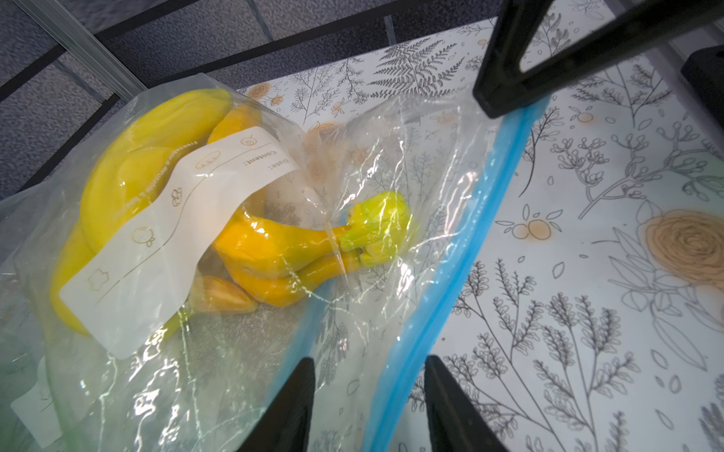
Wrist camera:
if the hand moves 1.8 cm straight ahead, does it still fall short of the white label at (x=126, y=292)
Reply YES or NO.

YES

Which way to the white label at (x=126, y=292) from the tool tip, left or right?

left

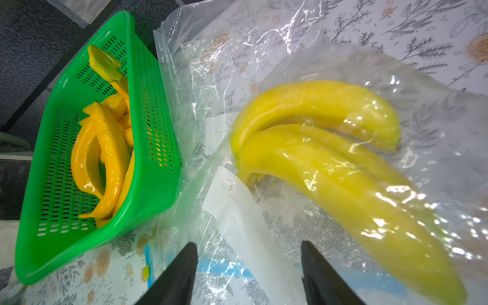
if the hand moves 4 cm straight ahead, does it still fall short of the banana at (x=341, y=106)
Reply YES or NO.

YES

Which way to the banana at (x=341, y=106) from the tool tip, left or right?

right

